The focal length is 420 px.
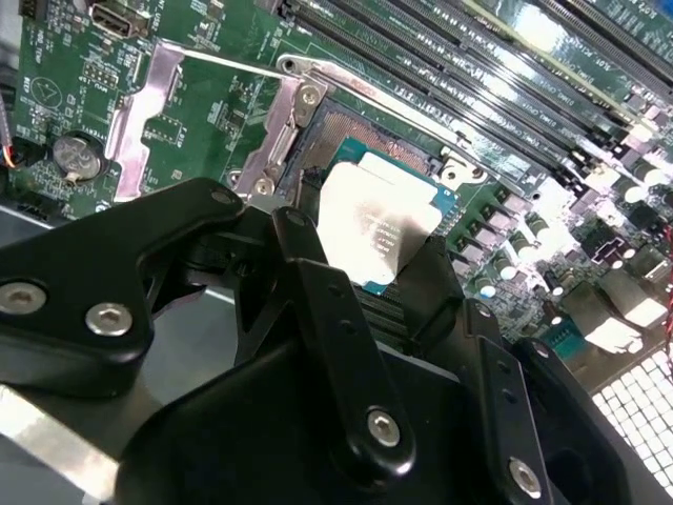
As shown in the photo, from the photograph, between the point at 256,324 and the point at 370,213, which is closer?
the point at 256,324

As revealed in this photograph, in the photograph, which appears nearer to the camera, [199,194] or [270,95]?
[199,194]

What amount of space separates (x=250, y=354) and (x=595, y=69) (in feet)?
0.543

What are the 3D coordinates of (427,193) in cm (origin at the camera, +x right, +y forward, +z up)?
(3.2, 14.5, 2.0)

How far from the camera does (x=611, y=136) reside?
16.7cm

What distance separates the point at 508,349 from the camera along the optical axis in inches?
4.60

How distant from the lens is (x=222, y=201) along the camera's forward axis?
0.105 metres

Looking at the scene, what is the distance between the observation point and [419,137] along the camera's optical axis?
0.580 feet

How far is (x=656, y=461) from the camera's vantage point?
18.1 cm

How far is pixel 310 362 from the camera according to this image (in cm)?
7.3

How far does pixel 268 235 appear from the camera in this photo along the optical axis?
10.9cm

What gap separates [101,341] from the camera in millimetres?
59

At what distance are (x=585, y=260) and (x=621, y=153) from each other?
0.225 feet

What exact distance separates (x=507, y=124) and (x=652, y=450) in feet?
0.521

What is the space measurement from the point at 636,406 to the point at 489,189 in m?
0.126

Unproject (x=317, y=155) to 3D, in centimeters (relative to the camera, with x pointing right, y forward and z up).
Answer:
(-0.8, 17.9, 4.1)

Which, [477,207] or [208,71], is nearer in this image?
[208,71]
